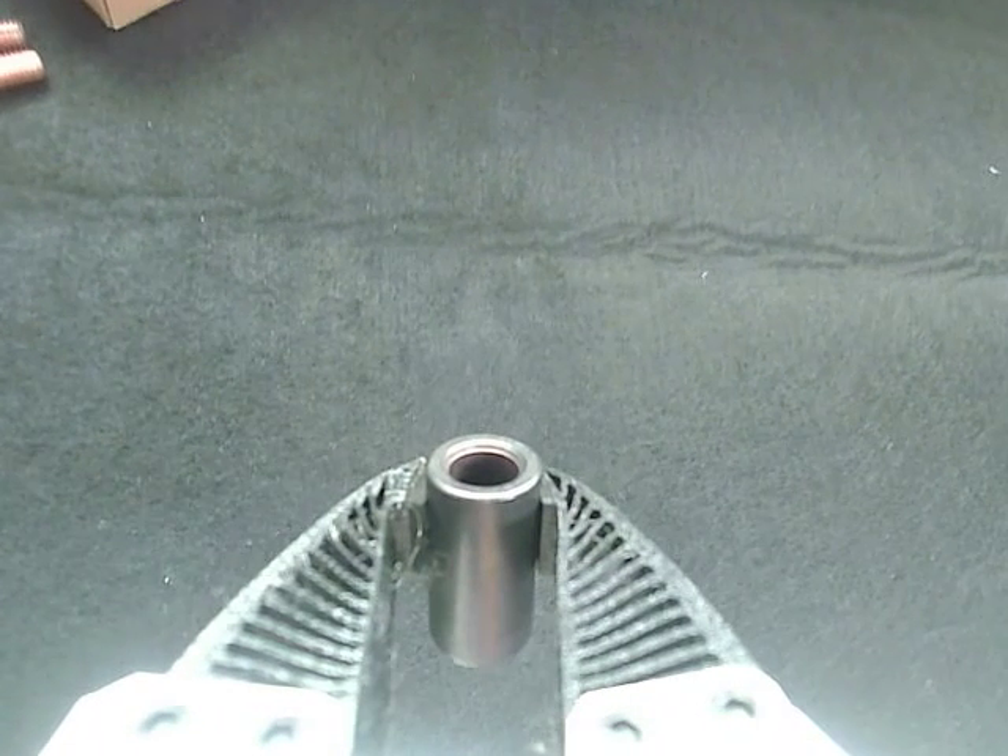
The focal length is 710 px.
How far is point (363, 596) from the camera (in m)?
0.095
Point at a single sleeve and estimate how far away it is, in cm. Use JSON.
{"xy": [481, 585], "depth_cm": 12.4}
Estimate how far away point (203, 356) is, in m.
0.220
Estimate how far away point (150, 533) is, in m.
0.202
